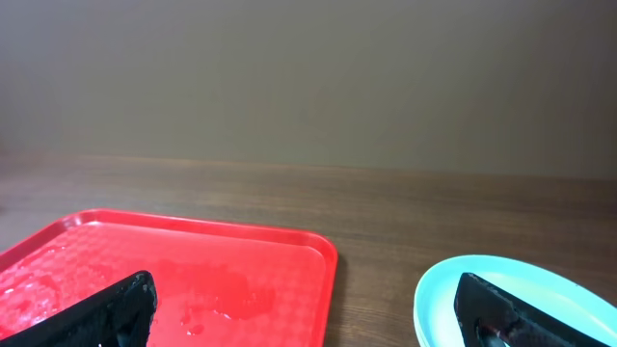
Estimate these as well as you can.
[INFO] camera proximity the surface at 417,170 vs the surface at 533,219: The surface at 533,219.
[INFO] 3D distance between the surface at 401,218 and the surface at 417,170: 0.17m.
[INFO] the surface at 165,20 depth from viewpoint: 0.57m.
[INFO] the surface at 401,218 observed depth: 0.46m.
